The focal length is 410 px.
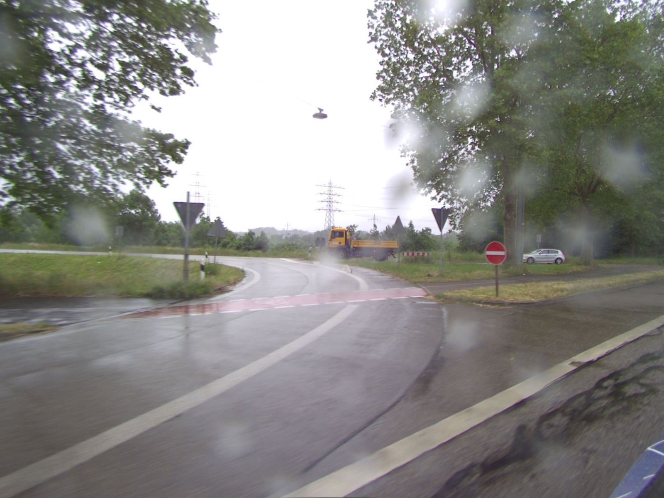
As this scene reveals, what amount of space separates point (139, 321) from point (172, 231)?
52503mm

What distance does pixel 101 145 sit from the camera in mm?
14548

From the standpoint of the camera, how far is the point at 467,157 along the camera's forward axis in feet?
58.5

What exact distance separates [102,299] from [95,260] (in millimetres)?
31636

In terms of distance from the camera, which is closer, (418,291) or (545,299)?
(545,299)

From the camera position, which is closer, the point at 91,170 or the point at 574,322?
the point at 574,322

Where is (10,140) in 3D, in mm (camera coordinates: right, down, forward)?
(-10281, -3335, 13100)

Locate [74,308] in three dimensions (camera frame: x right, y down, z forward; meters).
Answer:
(-6.52, 1.44, 10.43)

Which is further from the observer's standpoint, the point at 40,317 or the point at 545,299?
the point at 545,299

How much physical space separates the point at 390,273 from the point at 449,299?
381 inches

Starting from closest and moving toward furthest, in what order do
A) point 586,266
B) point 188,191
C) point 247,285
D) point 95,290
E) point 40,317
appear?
1. point 40,317
2. point 95,290
3. point 188,191
4. point 247,285
5. point 586,266

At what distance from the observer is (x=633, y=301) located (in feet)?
37.3

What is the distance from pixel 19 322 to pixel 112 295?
4.68 metres

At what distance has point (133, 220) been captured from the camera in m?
55.0

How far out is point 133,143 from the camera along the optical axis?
1370cm

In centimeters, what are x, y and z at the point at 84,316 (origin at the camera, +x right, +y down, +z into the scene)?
(-570, 150, 947)

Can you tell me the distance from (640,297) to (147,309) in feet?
46.1

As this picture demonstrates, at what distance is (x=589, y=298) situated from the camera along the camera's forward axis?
1174cm

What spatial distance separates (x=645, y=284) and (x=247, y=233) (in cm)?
4038

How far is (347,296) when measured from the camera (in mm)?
12137

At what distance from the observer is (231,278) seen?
18.5 meters

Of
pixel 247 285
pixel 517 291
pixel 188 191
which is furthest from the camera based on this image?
pixel 247 285

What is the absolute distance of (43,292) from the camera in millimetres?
12082
